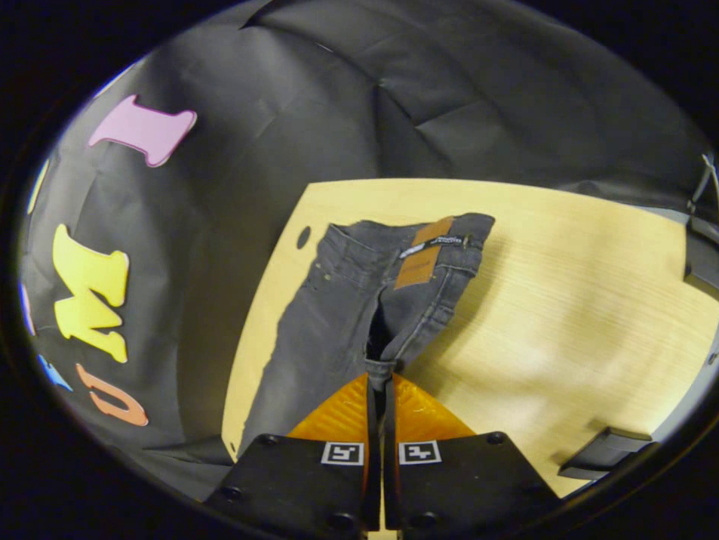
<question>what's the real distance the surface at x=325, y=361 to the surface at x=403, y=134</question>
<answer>0.712 m</answer>
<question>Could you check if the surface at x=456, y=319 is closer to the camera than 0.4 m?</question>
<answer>yes</answer>
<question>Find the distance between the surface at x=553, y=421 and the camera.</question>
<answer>0.095 m</answer>
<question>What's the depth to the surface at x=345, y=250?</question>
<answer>0.324 m</answer>
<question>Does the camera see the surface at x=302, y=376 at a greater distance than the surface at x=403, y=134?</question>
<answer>no</answer>
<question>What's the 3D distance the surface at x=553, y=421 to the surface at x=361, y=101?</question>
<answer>0.764 m</answer>
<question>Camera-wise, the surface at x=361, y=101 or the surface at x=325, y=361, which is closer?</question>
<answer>the surface at x=325, y=361</answer>
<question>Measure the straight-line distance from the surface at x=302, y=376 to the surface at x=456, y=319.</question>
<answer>0.236 m</answer>
